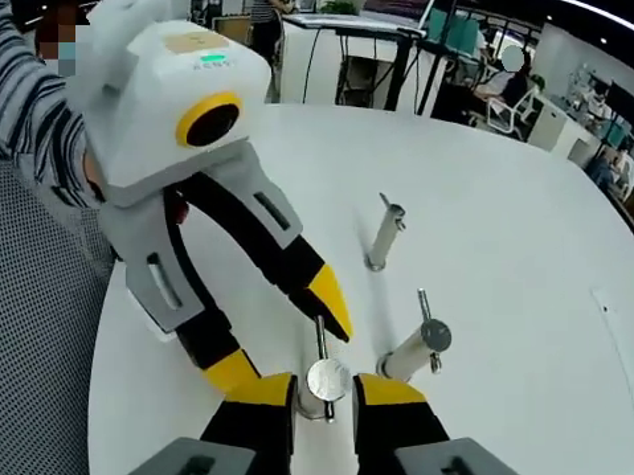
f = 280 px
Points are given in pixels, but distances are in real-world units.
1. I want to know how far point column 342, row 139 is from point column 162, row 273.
I'd say 341 mm.
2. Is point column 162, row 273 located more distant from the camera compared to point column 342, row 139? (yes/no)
No
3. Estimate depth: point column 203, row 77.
I'd say 71 mm.
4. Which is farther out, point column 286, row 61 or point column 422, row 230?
Point column 286, row 61.
